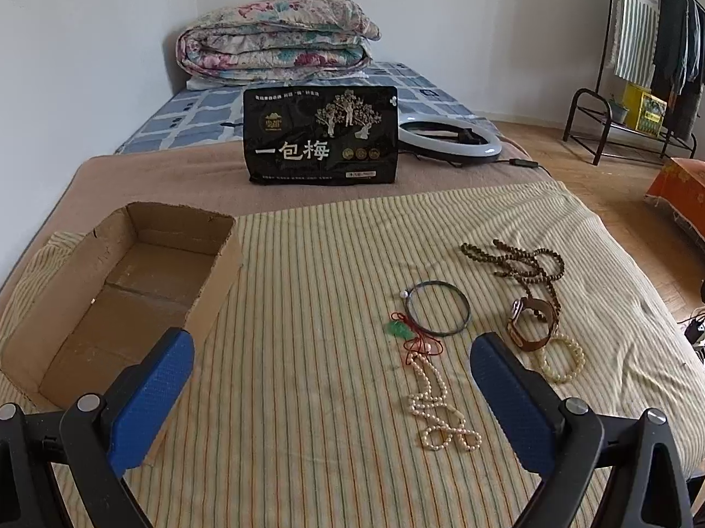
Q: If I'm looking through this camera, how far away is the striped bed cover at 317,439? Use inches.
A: 8.9 in.
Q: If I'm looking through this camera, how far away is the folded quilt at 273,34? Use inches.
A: 40.7 in.
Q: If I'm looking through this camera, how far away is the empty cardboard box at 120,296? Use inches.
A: 12.7 in.
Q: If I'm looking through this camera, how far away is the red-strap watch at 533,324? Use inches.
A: 12.1 in.
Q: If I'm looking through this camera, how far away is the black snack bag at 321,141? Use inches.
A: 19.5 in.
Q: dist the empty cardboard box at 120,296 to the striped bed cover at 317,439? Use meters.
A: 0.259 m.
